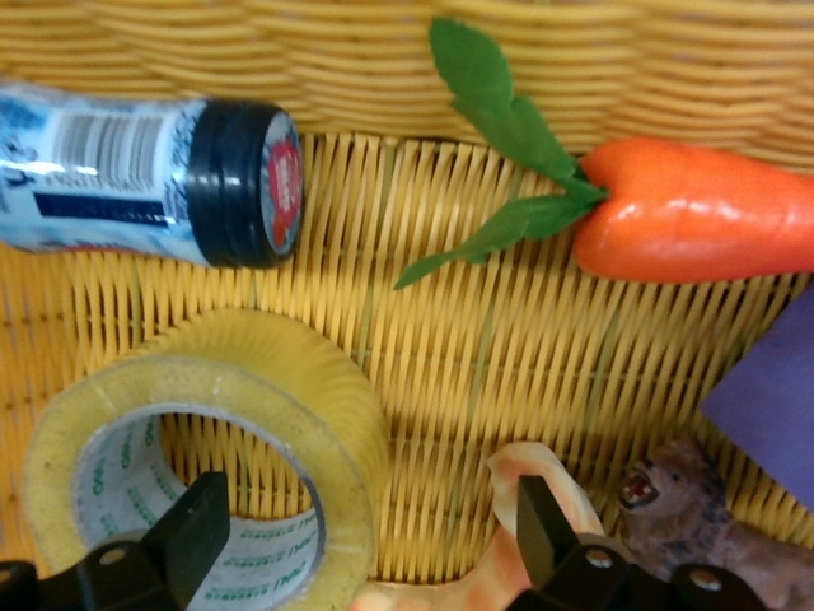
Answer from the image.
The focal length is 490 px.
Query: Camera-frame coordinates of the carrot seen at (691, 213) (x right, y down, z forward), in m?
Result: 0.074, -0.025, 0.129
